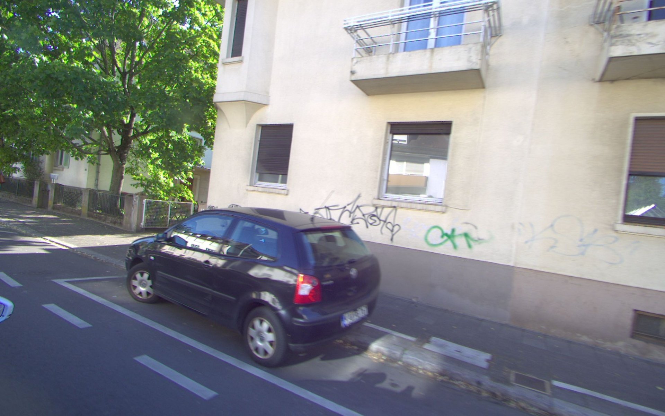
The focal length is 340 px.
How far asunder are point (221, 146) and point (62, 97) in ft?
12.5

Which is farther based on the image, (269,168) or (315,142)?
(269,168)

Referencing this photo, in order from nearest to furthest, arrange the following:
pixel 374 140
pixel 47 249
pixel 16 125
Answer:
pixel 374 140 < pixel 47 249 < pixel 16 125

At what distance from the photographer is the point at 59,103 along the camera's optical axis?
9.79 m

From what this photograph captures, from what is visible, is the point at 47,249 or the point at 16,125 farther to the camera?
the point at 16,125

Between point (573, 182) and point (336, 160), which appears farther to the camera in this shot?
point (336, 160)

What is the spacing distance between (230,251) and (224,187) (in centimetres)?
574

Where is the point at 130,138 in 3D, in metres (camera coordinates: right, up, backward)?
(-7.58, 2.83, -12.73)

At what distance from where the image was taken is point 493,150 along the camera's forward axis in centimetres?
592

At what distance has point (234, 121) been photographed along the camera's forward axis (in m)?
9.01

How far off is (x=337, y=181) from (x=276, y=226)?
3949 millimetres

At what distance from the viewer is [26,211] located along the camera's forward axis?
13416 millimetres

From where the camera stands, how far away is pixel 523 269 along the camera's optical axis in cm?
560

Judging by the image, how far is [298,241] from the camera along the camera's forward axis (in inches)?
136

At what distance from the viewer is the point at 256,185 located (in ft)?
29.1

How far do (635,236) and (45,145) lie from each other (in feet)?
56.7

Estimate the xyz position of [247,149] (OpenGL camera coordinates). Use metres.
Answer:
(-2.23, 1.69, -8.80)

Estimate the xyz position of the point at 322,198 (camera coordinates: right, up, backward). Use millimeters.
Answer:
(-245, 415, -7619)

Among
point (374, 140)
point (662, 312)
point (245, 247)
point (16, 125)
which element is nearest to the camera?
point (245, 247)

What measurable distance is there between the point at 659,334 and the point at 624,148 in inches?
103

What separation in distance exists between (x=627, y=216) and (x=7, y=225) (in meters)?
14.7

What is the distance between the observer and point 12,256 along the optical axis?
21.5 feet

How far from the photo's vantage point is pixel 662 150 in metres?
4.93
